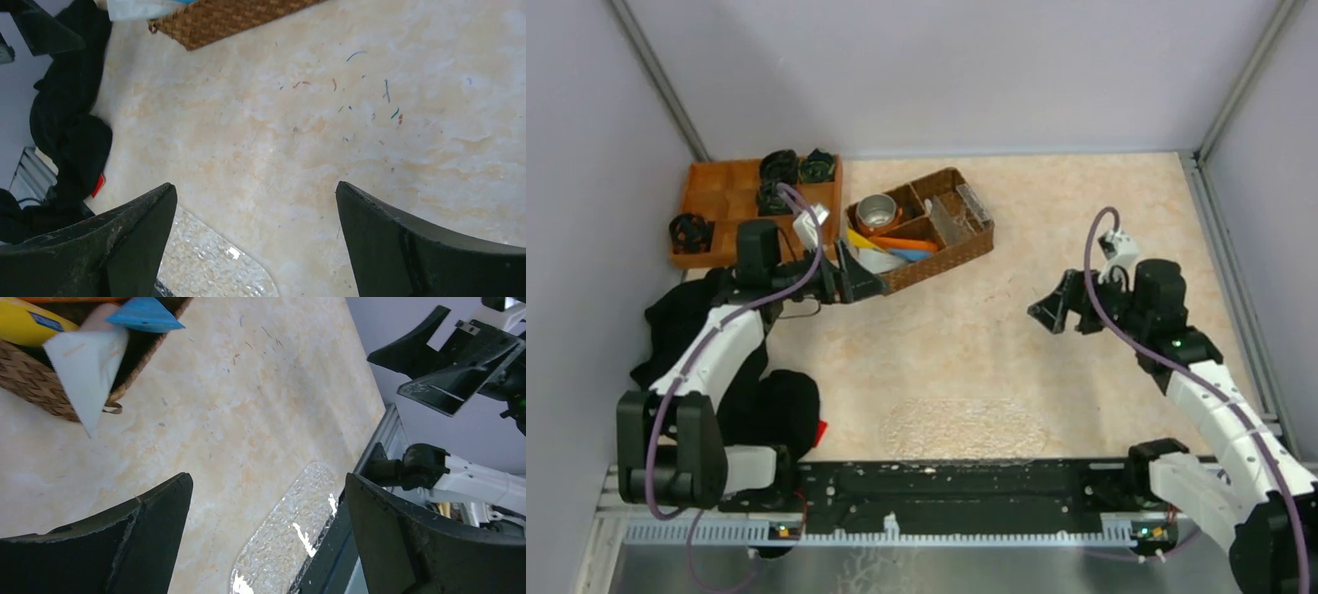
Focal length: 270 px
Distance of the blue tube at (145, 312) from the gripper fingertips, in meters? 0.139 m
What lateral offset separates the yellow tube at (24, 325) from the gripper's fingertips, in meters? left by 0.134 m
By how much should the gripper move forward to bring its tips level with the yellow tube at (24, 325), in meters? 0.064 m
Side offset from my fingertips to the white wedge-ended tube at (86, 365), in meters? left by 0.092 m
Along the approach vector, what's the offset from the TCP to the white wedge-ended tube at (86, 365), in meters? 0.036 m
